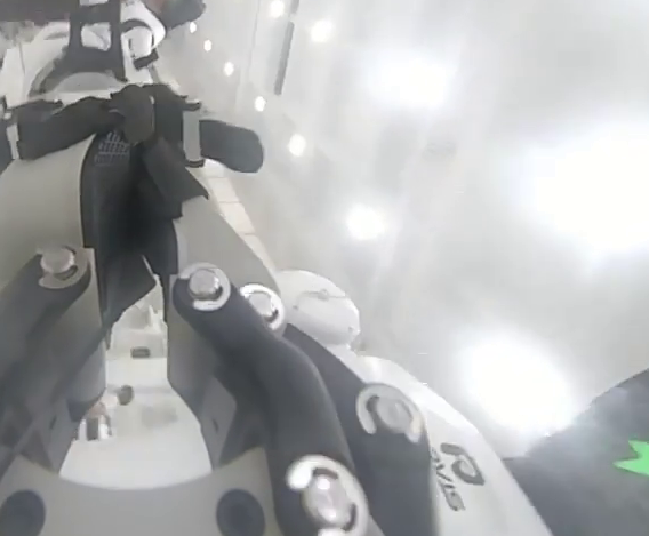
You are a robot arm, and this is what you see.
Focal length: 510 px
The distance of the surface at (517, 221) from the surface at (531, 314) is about 0.68 metres.
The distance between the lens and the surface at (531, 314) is 4.61 metres.
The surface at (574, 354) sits 4.44 metres from the camera.
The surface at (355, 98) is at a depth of 5.69 metres.
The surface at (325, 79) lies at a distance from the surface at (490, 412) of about 3.58 metres.
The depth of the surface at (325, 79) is 6.04 metres.
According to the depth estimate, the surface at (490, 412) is 5.02 metres from the camera.
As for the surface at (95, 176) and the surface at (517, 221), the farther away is the surface at (517, 221).
